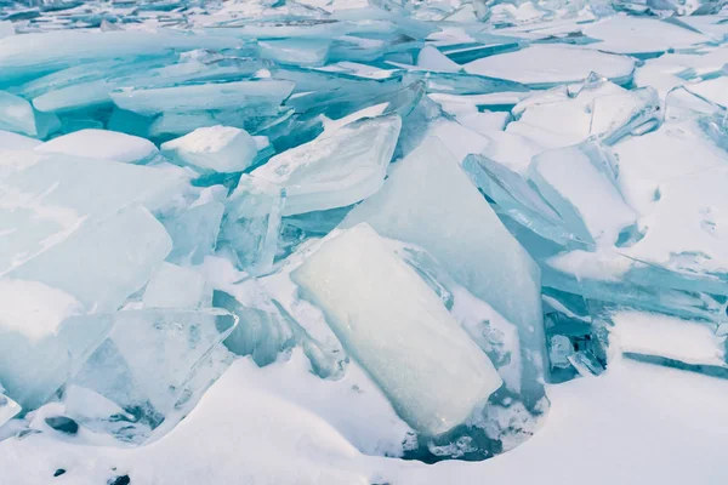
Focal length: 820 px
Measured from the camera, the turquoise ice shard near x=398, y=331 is 9.7 ft away.
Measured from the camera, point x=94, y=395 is 9.8 ft away.
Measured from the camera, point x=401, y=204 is 11.4 ft away.
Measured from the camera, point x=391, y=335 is 9.7 ft away.
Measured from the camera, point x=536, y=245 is 11.9 ft away.
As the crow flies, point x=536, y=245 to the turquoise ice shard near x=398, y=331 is 3.2 ft.
